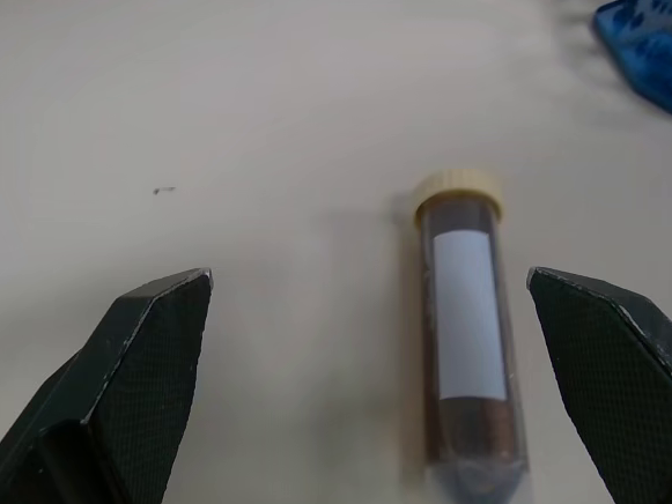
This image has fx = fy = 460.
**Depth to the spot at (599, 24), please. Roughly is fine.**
It's about 272 mm away.

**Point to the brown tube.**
(465, 348)

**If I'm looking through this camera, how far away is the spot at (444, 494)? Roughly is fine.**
Depth: 125 mm.

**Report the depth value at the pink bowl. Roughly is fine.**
I don't see a pink bowl.

